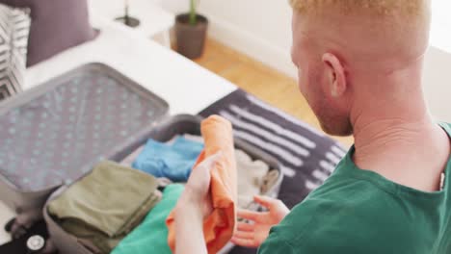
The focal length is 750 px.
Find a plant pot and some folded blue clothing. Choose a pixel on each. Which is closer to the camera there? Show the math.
Plant pot: at (191, 36), depth ≈ 330.7 cm
Folded blue clothing: at (169, 159), depth ≈ 211.8 cm
Depths: 211.8 < 330.7
Answer: folded blue clothing
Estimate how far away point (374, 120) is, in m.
1.463
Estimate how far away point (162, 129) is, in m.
2.235
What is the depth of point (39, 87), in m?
2.307
